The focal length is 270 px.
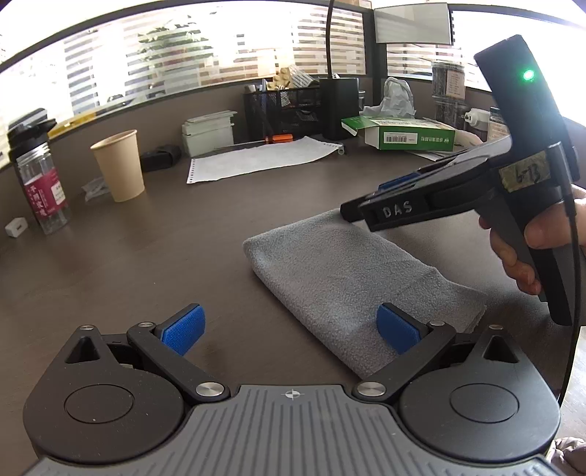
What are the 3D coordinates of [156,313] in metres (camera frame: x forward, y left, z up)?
(0.173, 0.097, -0.049)

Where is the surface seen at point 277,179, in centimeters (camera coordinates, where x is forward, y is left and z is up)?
(34.9, 2.0, 8.5)

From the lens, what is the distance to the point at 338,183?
32.4 cm

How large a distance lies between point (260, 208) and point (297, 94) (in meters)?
0.343

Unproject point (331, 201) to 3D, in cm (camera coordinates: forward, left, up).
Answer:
(28.7, -4.1, 4.6)

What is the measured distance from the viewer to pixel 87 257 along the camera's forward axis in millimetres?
236

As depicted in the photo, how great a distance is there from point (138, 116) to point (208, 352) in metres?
0.495

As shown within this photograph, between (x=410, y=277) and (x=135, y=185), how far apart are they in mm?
376

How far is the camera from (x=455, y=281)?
175mm

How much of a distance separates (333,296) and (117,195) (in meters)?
0.350

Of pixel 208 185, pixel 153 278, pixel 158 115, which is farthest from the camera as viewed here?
pixel 158 115

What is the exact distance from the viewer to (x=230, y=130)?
504 millimetres

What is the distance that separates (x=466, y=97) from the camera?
0.464 m

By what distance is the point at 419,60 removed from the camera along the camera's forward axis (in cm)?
53.7

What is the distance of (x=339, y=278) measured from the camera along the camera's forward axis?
184 millimetres

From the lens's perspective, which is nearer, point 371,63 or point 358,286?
point 358,286

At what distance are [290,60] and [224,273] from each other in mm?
571

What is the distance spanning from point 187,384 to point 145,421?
0.017m

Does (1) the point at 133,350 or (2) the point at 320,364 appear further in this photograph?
(2) the point at 320,364

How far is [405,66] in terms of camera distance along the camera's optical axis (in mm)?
584

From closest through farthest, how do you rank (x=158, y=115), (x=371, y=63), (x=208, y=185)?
(x=208, y=185)
(x=158, y=115)
(x=371, y=63)

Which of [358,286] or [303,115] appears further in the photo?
[303,115]

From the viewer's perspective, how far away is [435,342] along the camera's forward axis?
0.266ft
